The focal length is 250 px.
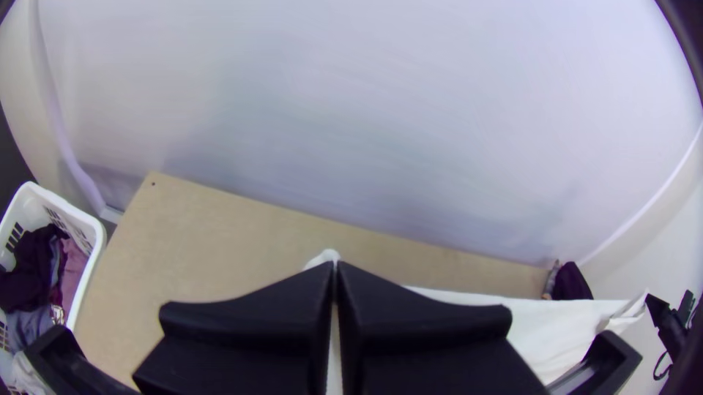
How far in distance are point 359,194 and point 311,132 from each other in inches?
6.60

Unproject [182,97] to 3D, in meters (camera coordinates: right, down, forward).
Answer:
(-0.252, -0.175, 0.340)

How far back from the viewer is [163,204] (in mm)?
350

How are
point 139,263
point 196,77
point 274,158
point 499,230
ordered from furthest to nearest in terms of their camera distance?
point 499,230 → point 274,158 → point 196,77 → point 139,263

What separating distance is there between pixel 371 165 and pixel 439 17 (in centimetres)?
27.3

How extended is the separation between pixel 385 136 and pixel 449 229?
1.024 ft

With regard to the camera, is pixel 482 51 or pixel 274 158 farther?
pixel 274 158

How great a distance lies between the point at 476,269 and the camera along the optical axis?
17.76 inches

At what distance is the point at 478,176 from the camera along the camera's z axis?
43.0 centimetres

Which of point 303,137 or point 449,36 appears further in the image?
point 303,137

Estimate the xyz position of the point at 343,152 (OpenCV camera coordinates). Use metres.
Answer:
(0.016, -0.085, 0.423)

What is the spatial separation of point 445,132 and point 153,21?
491 mm

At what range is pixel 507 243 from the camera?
23.49 inches

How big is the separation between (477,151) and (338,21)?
312 mm

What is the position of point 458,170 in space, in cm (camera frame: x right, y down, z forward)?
(23.0, -5.8, 42.6)

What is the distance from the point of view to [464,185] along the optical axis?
45.2 cm

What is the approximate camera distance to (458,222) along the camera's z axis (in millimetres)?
538

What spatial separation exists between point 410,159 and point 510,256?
55.1 centimetres

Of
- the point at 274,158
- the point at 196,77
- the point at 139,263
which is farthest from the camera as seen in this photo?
the point at 274,158

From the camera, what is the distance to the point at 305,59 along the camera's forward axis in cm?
29.9

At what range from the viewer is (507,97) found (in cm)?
29.8

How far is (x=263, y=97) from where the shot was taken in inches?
13.70
